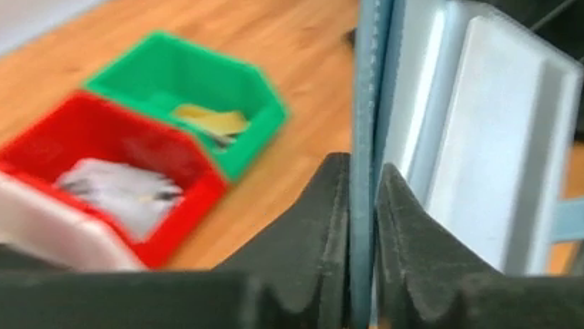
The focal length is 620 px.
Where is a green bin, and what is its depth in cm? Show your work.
Position in the image: (170, 74)
Edges: (129, 51), (269, 140)
Apparent size = sqrt((269 - 129)^2 + (140 - 51)^2) = 166 px
True size ≈ 18.8 cm
Distance = focal length * true size / apparent size = 620 * 18.8 / 166 = 70.2 cm
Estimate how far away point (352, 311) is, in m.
0.103
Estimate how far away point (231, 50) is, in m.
0.820
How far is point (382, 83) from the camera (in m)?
0.118
